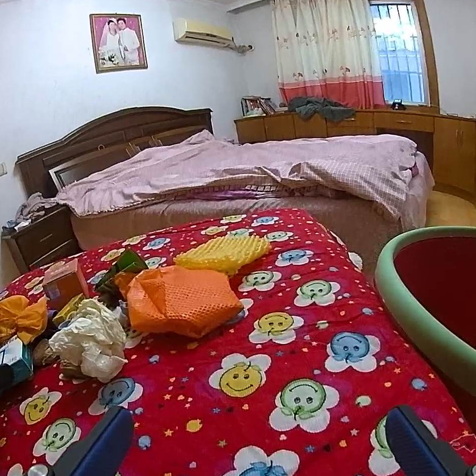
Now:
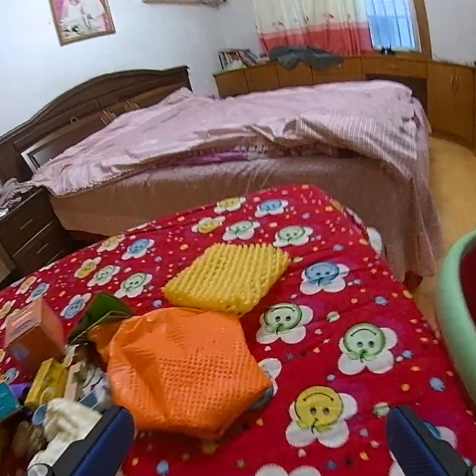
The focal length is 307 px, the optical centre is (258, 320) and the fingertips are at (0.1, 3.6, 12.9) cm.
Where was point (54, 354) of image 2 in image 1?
[83, 293]
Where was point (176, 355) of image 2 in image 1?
[178, 285]
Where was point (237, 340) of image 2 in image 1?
[223, 281]
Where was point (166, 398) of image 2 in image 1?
[168, 306]
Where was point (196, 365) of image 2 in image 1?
[191, 290]
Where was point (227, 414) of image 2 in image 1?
[210, 319]
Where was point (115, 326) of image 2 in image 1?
[136, 273]
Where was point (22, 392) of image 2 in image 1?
[52, 314]
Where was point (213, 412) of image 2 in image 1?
[201, 314]
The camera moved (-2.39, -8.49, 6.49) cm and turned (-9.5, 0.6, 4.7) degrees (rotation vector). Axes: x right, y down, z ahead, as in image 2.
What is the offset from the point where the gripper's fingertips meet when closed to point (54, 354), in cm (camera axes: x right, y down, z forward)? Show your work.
In image 1: (83, 293)
Lens distortion: too large to triangulate
Depth by eye ≈ 22.5 cm
Right of the camera ≈ -17.9 cm
Down from the camera ≈ 3.0 cm
Offset = (right, down, depth) − fingertips = (-17.9, 3.0, 22.5) − (0.1, 3.6, 12.9) = (-18.0, -0.6, 9.6) cm
Between the fingers? no
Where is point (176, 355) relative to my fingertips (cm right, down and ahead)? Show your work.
In image 1: (178, 285)
Lens distortion: small
Without the rotation = (178, 285) rotated by (9.5, -0.6, -4.7) degrees = (167, 239)
Parallax in y = 239 − 355 = -116 px
Pixels from centre = 239 − 320 = -81 px
Depth = (focal length × move down − pixels from centre × move ahead) / parallax = (307 × (-8.49) − (-81) × 6.49) / (-116) = (-2606.43 − (-525.69)) / (-116) = -2080.74 / (-116) = 17.9 cm
Right of the camera = (x − centre x) × depth / focal length = (176 − 258) × 17.9 / 307 = -4.8 cm
Down from the camera = (y − centre y) × depth / focal length = (355 − 320) × 17.9 / 307 = 2.0 cm
Offset = (right, down, depth) − fingertips = (-4.8, 2.0, 17.9) − (0.1, 3.6, 12.9) = (-4.9, -1.6, 5.0) cm
Between the fingers? no
